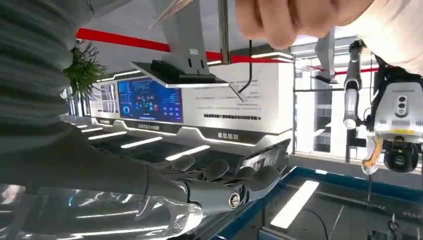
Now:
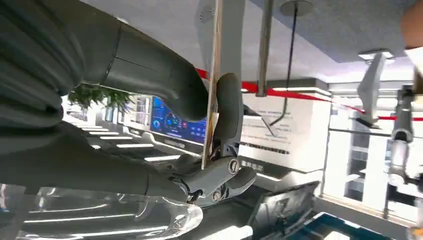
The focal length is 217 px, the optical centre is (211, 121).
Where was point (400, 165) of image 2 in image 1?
[353, 110]
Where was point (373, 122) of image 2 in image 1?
[331, 78]
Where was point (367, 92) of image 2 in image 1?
[324, 50]
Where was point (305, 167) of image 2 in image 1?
[277, 129]
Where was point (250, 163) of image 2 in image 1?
[226, 133]
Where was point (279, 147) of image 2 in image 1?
[250, 114]
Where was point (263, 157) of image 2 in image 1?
[237, 126]
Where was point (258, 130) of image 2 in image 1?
[230, 101]
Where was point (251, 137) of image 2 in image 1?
[224, 109]
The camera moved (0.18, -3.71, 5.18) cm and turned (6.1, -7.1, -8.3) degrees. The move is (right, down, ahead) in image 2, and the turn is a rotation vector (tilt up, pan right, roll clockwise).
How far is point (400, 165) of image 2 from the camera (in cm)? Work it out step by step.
Same point in image 1: (353, 110)
Lens distortion: small
Corrected for the turn = (353, 110) rotated by (-6.1, 7.1, 8.3) degrees = (394, 158)
Shift in y = 158 - 165 = -7 px, too small to triangulate
Depth by eye ≈ 139.2 cm
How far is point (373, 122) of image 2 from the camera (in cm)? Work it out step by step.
Same point in image 1: (331, 78)
Lens distortion: small
Corrected for the turn = (331, 78) rotated by (-6.1, 7.1, 8.3) degrees = (371, 120)
Shift in x = 371 - 373 = -2 px, too small to triangulate
Depth by eye ≈ 280.2 cm
